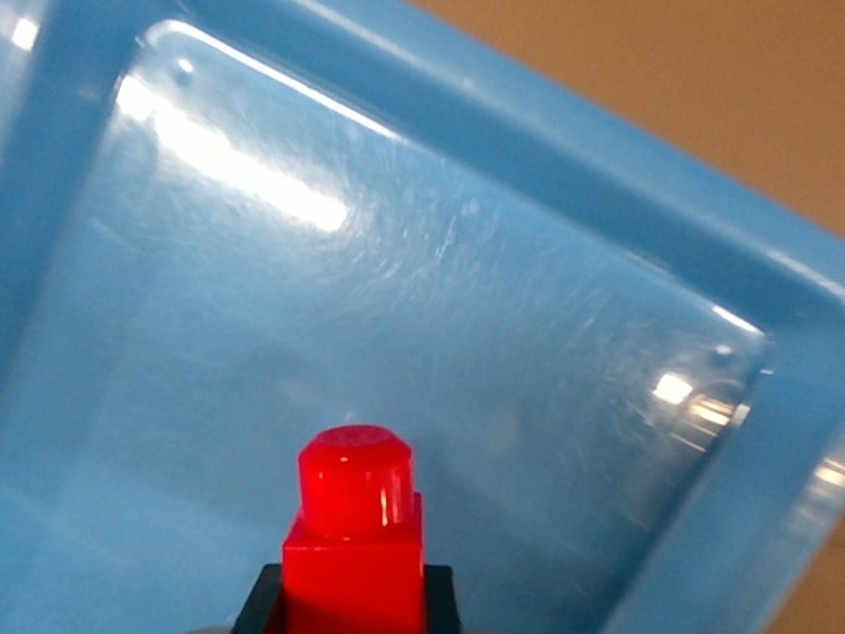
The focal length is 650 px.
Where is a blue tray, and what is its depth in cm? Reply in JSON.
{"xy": [237, 215], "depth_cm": 20.0}
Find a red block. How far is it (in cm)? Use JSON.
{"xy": [351, 544], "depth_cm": 14.1}
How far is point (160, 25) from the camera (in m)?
0.187
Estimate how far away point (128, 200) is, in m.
0.200
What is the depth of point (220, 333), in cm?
20.7
